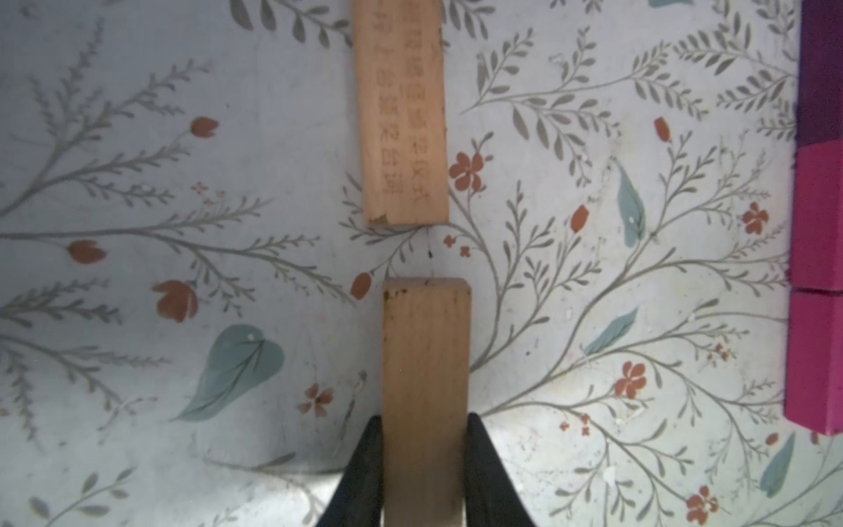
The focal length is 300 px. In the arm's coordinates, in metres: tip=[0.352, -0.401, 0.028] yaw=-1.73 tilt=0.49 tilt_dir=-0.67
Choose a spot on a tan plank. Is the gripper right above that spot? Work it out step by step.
Tan plank: at (396, 26)
Going straight down, the gripper lands at: (421, 429)
Gap right in the image ≈ -0.009 m
Gap up in the image ≈ 0.109 m
Image right, in the arm's axes = (cos(yaw), sin(yaw)) = (cos(-1.73), sin(-1.73)) = (-0.159, -0.987)
Image up, in the arm's axes = (-sin(yaw), cos(yaw)) = (0.987, -0.159)
Move = gap right · image right + gap up · image up = -0.009 · (-0.159, -0.987) + 0.109 · (0.987, -0.159) = (0.109, -0.008) m
Goal = tip + move = (0.352, -0.401) + (0.109, -0.008) = (0.461, -0.409) m
Length of the move = √(0.109² + (-0.008)²) = 0.109 m
Lined up (within 0.02 m)? 0.109 ≥ 0.02, so no
